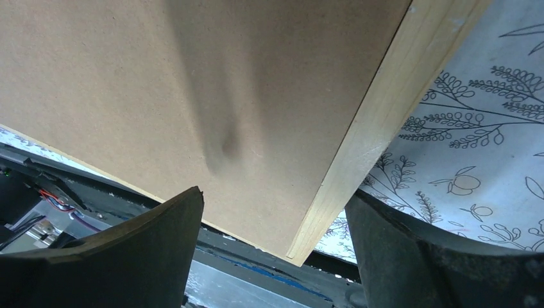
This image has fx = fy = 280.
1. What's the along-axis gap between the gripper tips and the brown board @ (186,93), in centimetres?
1.9 centimetres.
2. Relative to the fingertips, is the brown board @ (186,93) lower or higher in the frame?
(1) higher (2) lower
(1)
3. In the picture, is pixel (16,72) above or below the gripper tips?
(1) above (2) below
(1)
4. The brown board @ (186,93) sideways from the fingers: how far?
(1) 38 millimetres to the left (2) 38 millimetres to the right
(1)
